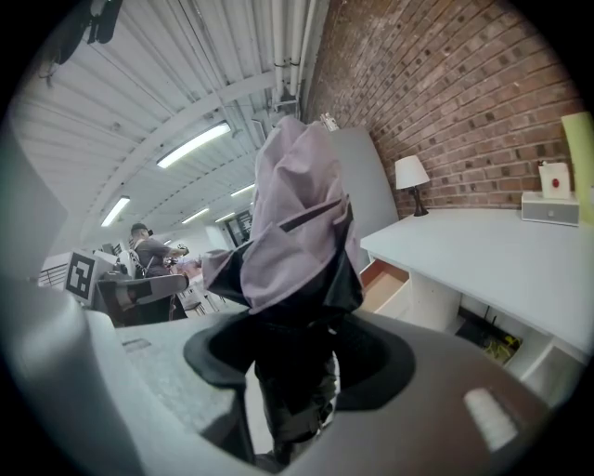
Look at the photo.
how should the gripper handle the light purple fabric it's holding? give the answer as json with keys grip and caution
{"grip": "gentle but firm pinch on the folds", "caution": "keep loose edges from snagging on the furniture"}

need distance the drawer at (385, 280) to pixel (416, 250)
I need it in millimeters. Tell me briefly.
About 327 millimetres apart.

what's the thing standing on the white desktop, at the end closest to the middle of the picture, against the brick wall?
it's a table lamp with a white shade and a dark base.

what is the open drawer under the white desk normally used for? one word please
storage

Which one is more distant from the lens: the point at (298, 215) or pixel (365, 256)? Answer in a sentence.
I think pixel (365, 256).

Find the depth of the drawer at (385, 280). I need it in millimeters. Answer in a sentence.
I'd estimate 697 millimetres.

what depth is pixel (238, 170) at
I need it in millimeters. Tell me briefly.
Looks like 3415 millimetres.

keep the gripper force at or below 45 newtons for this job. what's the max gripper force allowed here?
45 newtons

